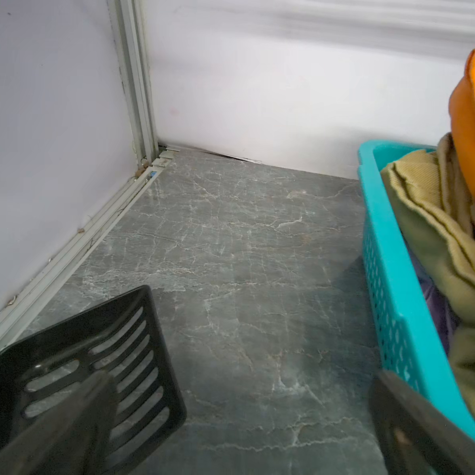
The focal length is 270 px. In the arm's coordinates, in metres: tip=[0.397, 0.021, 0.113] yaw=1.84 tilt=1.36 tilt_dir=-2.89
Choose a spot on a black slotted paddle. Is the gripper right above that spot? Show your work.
Black slotted paddle: pixel (85, 358)
Going straight down, the gripper lands at: (225, 466)
Gap right in the picture ≈ -0.105 m
Gap up in the picture ≈ 0.057 m
Picture right, in the arm's axes = (cos(yaw), sin(yaw)) = (cos(1.84), sin(1.84)) = (-0.266, 0.964)
Picture up, in the arm's axes = (-sin(yaw), cos(yaw)) = (-0.964, -0.266)
Move = gap right × picture right + gap up × picture up = -0.105 × (-0.266, 0.964) + 0.057 × (-0.964, -0.266) = (-0.027, -0.116) m
Target = tip + move = (0.397, 0.021) + (-0.027, -0.116) = (0.370, -0.095) m
Distance to move = √((-0.027)² + (-0.116)²) = 0.119 m
Lined up (within 0.02 m)? 0.119 ≥ 0.02, so no
